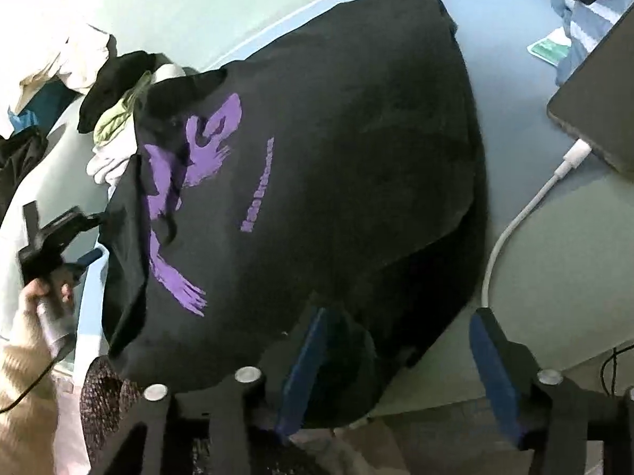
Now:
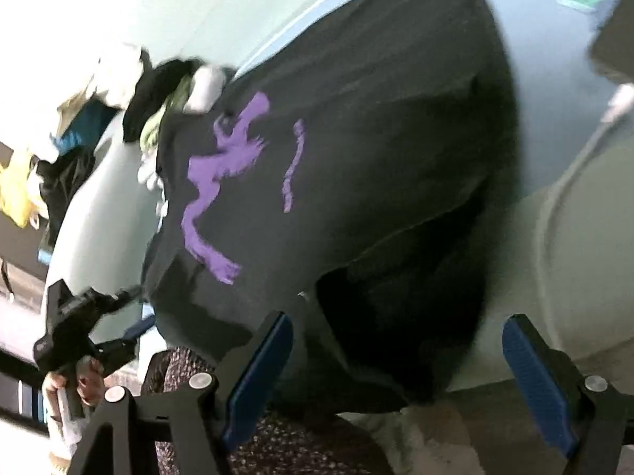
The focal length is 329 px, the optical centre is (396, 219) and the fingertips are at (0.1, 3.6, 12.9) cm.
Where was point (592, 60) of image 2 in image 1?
[550, 113]
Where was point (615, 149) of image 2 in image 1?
[563, 199]
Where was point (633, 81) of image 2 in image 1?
[587, 137]
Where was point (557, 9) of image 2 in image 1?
[524, 58]
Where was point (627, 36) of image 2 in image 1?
[587, 94]
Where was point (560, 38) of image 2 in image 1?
[523, 86]
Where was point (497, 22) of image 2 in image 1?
[466, 61]
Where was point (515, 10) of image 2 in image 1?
[484, 52]
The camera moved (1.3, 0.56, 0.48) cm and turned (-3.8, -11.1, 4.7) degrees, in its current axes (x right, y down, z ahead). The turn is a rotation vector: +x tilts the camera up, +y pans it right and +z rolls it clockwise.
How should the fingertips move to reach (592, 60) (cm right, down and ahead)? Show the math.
Same point in image 1: (550, 113)
Lens distortion: too large to triangulate
Depth by eye ~ 15.9 cm
Right of the camera ~ 12.1 cm
Down from the camera ~ -9.8 cm
From the fingertips = (right, down, depth) - fingertips = (12.1, -9.8, 15.9) - (0.1, 3.6, 12.9) = (12.0, -13.4, 3.0) cm
Between the fingers? no
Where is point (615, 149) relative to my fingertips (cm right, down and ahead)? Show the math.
Same point in image 1: (563, 199)
Lens distortion: too large to triangulate
Depth by eye ~ 14.1 cm
Right of the camera ~ 11.4 cm
Down from the camera ~ -3.7 cm
From the fingertips = (right, down, depth) - fingertips = (11.4, -3.7, 14.1) - (0.1, 3.6, 12.9) = (11.3, -7.3, 1.2) cm
Between the fingers? no
